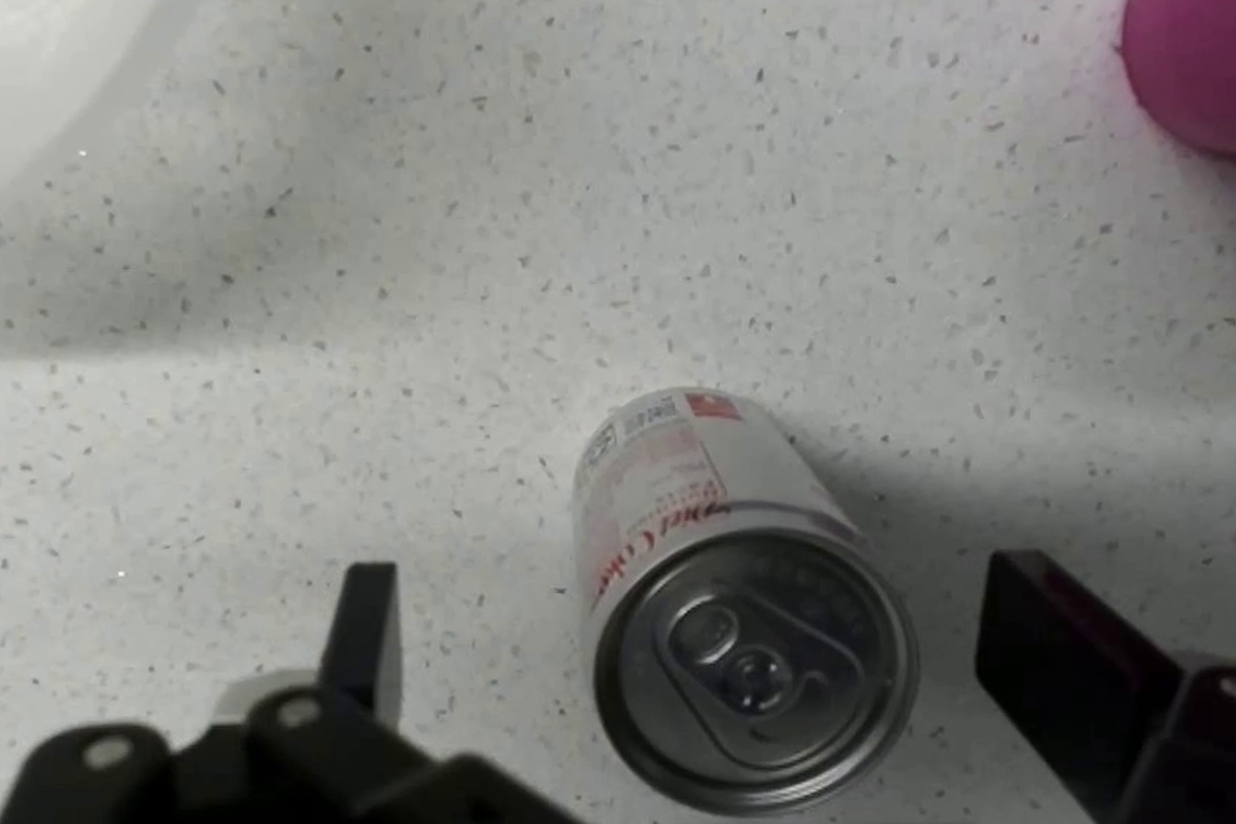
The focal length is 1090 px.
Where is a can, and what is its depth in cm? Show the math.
Position in the image: (751, 650)
Opposite edges: (593, 680), (854, 525)
Span in the image = sqrt((854 - 593)^2 + (680 - 525)^2) = 304 px
Real span: about 4.8 cm
Distance = focal length * real span / span in the image = 1090 * 4.8 / 304 = 17.2 cm
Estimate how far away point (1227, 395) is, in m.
0.27
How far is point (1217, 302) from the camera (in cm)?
26.1
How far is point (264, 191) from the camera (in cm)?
26.4
